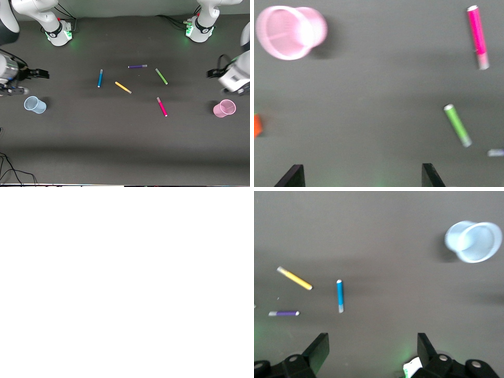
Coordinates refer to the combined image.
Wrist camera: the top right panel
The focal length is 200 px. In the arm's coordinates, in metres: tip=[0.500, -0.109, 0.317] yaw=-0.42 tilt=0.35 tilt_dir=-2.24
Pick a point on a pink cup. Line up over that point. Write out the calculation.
Pink cup: pixel (291, 32)
Spot straight below the gripper: (384, 69)
Error right in the image ~ -0.194 m
Error up in the image ~ 0.088 m
Image right, in the arm's axes = (cos(yaw), sin(yaw)) = (cos(-0.42), sin(-0.42)) = (0.913, -0.408)
Image up, in the arm's axes = (-sin(yaw), cos(yaw)) = (0.408, 0.913)
Move = error right * image right + error up * image up = -0.194 * (0.913, -0.408) + 0.088 * (0.408, 0.913) = (-0.141, 0.159) m
Target = tip + move = (0.500, -0.109) + (-0.141, 0.159) = (0.359, 0.050) m
Length of the move = sqrt((-0.141)**2 + 0.159**2) = 0.213 m
Already lined up (within 0.02 m)? 0.213 >= 0.02, so no
